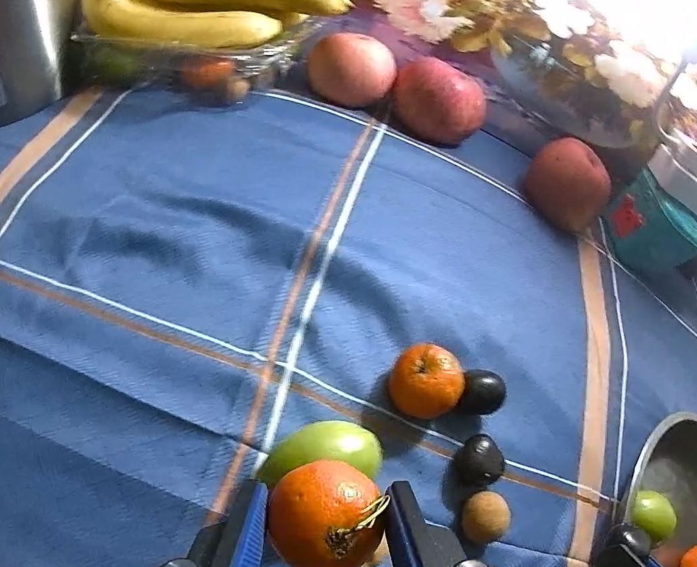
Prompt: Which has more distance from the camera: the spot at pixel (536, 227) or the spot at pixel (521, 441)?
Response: The spot at pixel (536, 227)

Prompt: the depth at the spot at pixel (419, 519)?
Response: 8.7cm

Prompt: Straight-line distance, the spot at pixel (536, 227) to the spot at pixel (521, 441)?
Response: 18.5cm

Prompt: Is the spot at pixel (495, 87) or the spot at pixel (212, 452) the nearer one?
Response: The spot at pixel (212, 452)

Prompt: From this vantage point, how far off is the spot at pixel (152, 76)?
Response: 28.8cm

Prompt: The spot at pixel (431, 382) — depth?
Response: 19.1cm

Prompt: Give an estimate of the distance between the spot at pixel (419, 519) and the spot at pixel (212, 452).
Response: 11.7cm

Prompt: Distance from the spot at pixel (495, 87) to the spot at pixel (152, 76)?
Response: 30.3cm

